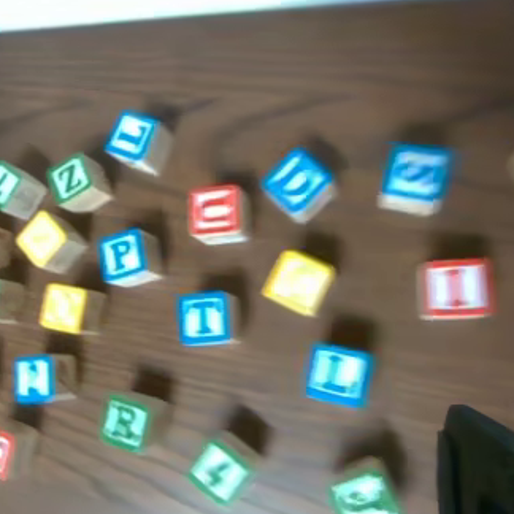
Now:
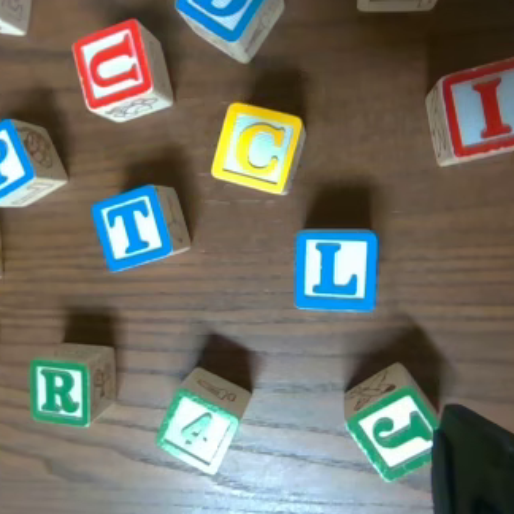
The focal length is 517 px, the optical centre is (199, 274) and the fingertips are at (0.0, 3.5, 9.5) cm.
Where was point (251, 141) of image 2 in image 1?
[295, 276]
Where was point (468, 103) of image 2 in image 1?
[440, 282]
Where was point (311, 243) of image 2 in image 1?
[324, 353]
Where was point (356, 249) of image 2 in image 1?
[354, 364]
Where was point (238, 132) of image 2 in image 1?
[288, 268]
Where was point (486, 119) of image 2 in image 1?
[450, 294]
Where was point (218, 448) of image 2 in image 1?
[234, 491]
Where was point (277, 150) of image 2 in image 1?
[313, 286]
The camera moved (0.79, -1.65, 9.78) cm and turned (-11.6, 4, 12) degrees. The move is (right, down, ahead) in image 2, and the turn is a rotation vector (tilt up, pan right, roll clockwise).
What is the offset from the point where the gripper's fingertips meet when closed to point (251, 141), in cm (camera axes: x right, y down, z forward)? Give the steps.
Match in image 1: (295, 276)
Lens distortion: small, but the parallax is too slight for a reliable depth
Depth ≈ 19.9 cm
Right of the camera = (x - centre x) × depth / focal length = (251 - 199) × 19.9 / 517 = 2.0 cm
Down from the camera = (y - centre y) × depth / focal length = (141 - 274) × 19.9 / 517 = -5.1 cm
Offset = (right, down, depth) - fingertips = (2.0, -5.1, 19.9) - (0.0, 3.5, 9.5) = (2.0, -8.6, 10.4) cm
Between the fingers? no
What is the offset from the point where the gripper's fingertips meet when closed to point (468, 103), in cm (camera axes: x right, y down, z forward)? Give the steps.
Match in image 1: (440, 282)
Lens distortion: small
Corrected for the turn = (440, 282) rotated by (11.6, -4, -12) degrees = (389, 131)
Shift in x = 389 - 468 = -79 px
Pixels from centre = 389 - 199 = 190 px
Depth = (focal length × move right - pixels from centre × move ahead) / shift = (517 × 0.79 - 190 × 9.78) / (-79) = (408.43 - 1858.2) / (-79) = -1449.77 / (-79) = 18.4 cm
Right of the camera ≈ 9.7 cm
Down from the camera ≈ -6.2 cm
Offset = (right, down, depth) - fingertips = (9.7, -6.2, 18.4) - (0.0, 3.5, 9.5) = (9.7, -9.7, 8.9) cm
Between the fingers? no
